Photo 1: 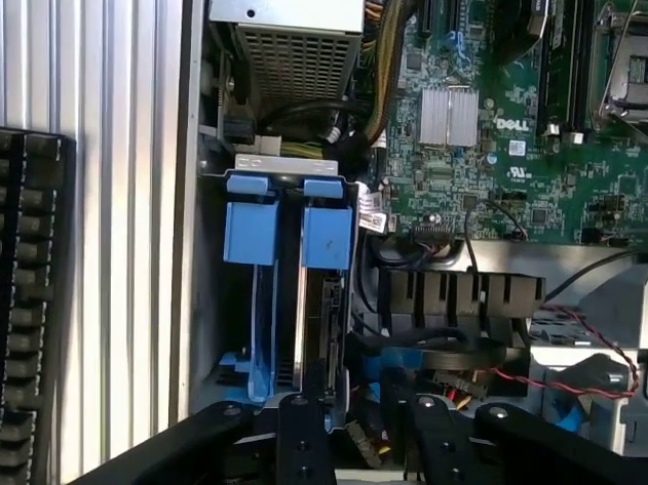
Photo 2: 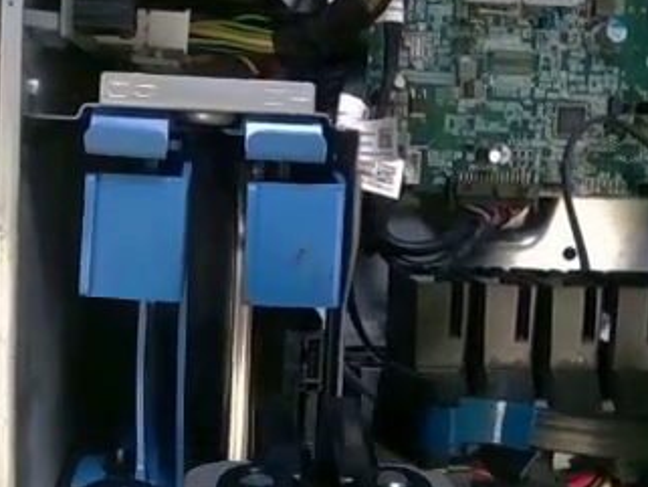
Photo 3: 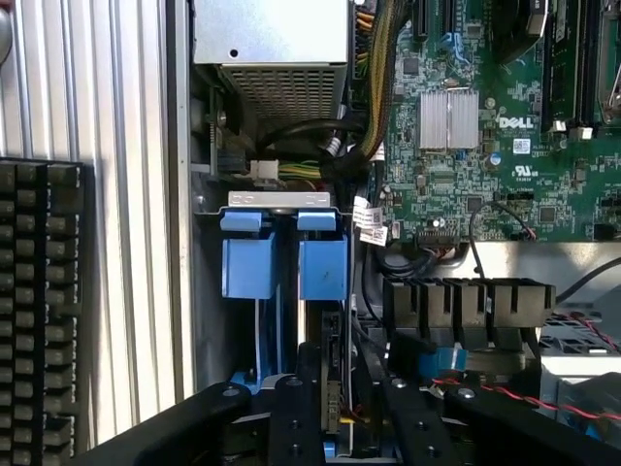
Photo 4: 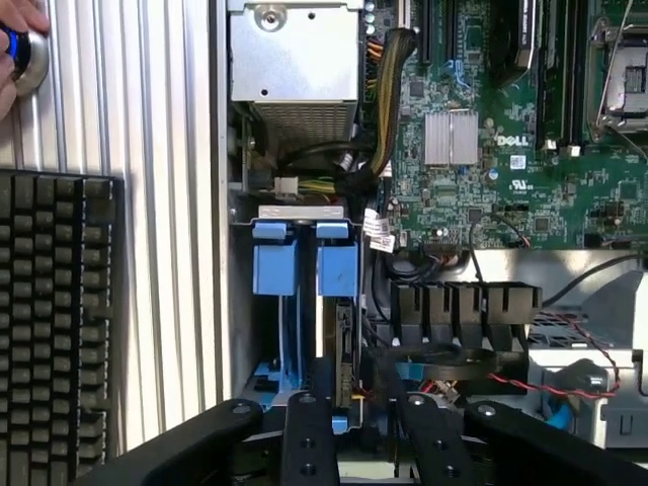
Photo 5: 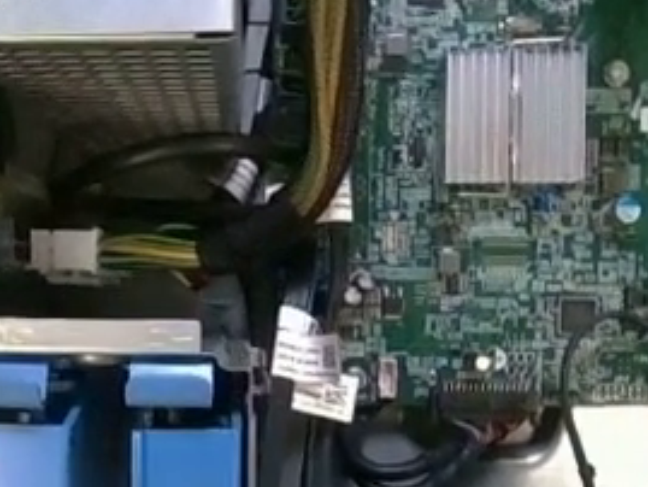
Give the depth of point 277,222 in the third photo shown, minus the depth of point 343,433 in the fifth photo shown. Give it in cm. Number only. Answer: -13.9
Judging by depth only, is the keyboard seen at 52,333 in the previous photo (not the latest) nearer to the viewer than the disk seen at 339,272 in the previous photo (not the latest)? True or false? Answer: False
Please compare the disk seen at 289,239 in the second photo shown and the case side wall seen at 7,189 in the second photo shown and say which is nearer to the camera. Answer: case side wall
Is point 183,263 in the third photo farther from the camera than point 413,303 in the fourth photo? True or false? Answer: False
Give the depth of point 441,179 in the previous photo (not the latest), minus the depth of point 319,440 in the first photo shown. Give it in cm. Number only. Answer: 25.7
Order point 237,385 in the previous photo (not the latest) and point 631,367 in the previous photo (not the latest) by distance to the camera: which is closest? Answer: point 237,385 in the previous photo (not the latest)
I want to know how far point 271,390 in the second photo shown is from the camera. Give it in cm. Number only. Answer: 18.0
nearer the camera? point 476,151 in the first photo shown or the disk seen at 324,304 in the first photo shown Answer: disk seen at 324,304 in the first photo shown
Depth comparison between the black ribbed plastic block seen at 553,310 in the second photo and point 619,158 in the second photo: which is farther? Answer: point 619,158 in the second photo
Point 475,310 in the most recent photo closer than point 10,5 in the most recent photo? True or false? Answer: False
